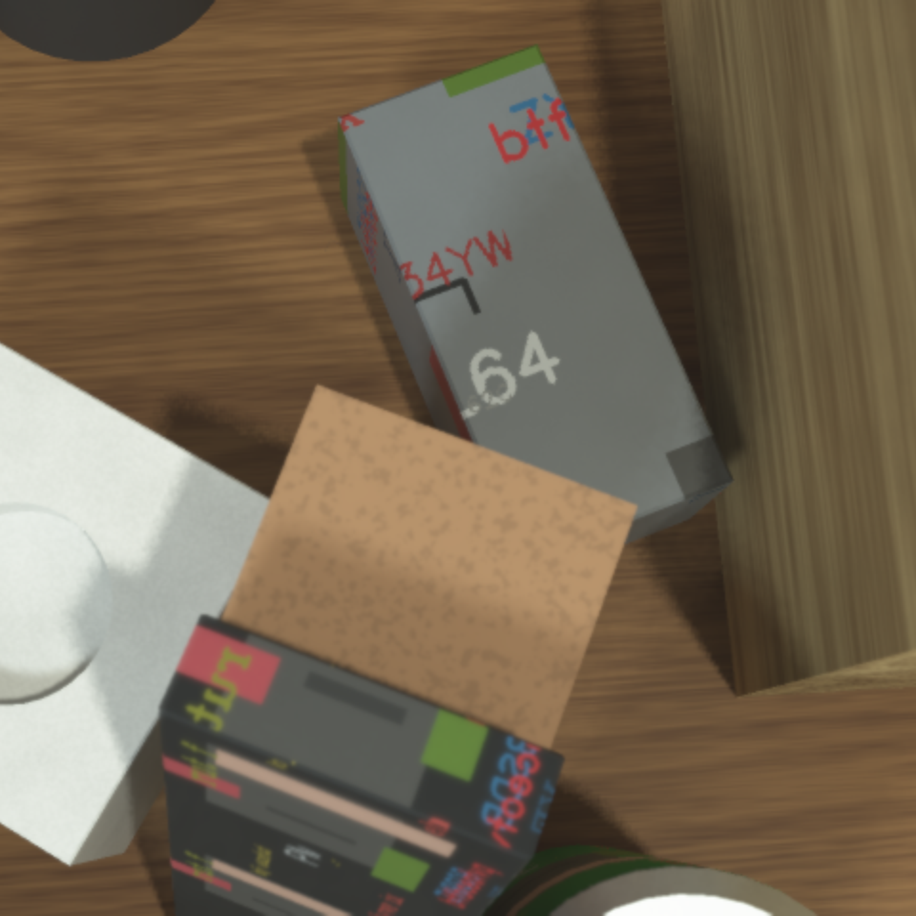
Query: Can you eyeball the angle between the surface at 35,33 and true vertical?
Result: around 0°
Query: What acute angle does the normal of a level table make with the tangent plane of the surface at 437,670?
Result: around 90°
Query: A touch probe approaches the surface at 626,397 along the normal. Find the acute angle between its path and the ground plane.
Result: around 90°
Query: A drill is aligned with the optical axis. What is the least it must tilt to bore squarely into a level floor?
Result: around 12°
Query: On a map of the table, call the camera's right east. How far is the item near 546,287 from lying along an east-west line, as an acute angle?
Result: around 68°
